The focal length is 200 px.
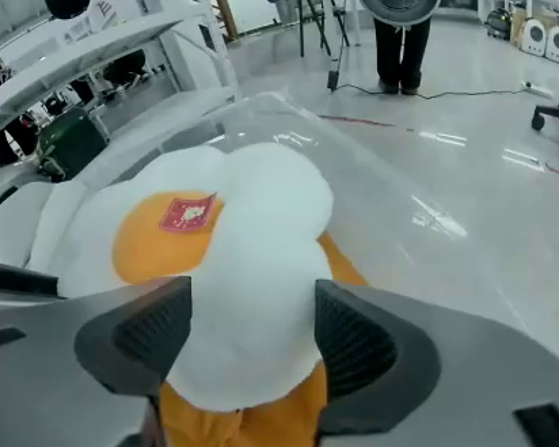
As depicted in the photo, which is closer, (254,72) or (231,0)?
(254,72)

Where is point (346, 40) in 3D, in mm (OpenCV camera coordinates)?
(818, -1914, 1673)

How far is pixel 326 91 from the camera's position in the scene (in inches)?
40.17

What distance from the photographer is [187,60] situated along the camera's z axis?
978 millimetres

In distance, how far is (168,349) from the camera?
7.9 centimetres

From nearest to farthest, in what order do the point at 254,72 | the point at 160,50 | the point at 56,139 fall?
the point at 56,139
the point at 160,50
the point at 254,72

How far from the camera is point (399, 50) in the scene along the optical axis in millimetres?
754

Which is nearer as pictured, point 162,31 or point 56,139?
point 56,139

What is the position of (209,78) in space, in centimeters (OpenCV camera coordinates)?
(-47.5, -101.7, 116.3)

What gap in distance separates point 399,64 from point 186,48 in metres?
1.287

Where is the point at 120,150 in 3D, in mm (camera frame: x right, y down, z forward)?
(-721, -309, 723)

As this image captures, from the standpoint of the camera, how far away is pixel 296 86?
3.828ft

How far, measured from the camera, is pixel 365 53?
1.402 m

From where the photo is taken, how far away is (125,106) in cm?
93.9

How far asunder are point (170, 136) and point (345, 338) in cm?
46.4

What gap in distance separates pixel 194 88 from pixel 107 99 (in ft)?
5.612

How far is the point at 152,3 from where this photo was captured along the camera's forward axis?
645 millimetres

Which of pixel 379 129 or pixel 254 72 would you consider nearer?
pixel 379 129

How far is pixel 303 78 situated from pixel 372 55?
744mm

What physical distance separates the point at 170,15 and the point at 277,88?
85.3 centimetres

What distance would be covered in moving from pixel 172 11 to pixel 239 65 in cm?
122.4

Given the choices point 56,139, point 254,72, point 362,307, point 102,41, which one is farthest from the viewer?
point 254,72

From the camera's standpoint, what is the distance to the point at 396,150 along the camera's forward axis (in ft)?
2.046
